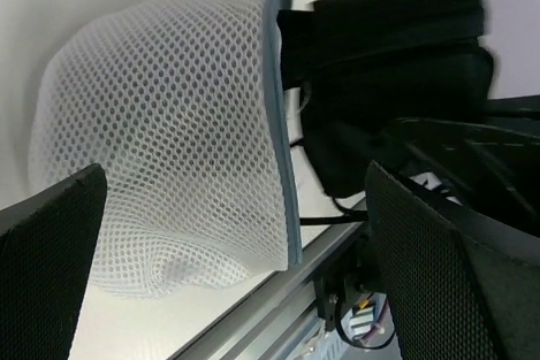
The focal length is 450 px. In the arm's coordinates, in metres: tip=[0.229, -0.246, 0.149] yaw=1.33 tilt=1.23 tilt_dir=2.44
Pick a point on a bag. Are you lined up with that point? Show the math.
Bag: at (167, 143)
Going straight down, the gripper lands at: (34, 172)
Offset right in the picture ≈ 0.021 m
Offset up in the picture ≈ 0.012 m
Picture right, in the arm's axes = (cos(yaw), sin(yaw)) = (cos(1.33), sin(1.33)) = (0.238, 0.971)
Picture up, in the arm's axes = (-sin(yaw), cos(yaw)) = (-0.971, 0.238)
Move = offset right × picture right + offset up × picture up = 0.021 × (0.238, 0.971) + 0.012 × (-0.971, 0.238) = (-0.007, 0.023) m
New position = tip + move = (0.229, -0.246) + (-0.007, 0.023) = (0.222, -0.223) m
Distance to move = √((-0.007)² + 0.023²) = 0.024 m
Lined up (within 0.02 m)? 0.024 ≥ 0.02, so no
